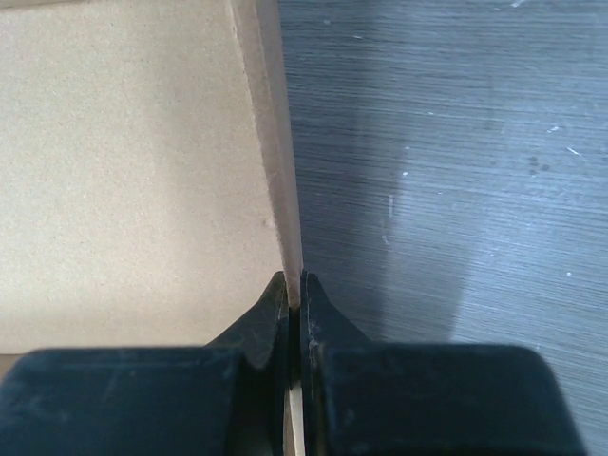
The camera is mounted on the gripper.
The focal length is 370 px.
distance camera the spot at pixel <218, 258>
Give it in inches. Somewhere near 6.6 in.
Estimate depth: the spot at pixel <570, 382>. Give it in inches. Somewhere near 10.6 in.
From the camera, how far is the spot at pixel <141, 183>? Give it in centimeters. Depth: 14.8 cm.
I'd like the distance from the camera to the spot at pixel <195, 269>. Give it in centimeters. Looks like 17.1 cm.
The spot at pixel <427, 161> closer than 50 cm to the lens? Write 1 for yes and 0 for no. 1
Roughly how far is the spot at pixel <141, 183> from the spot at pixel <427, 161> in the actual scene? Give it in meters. 0.175 m or so.
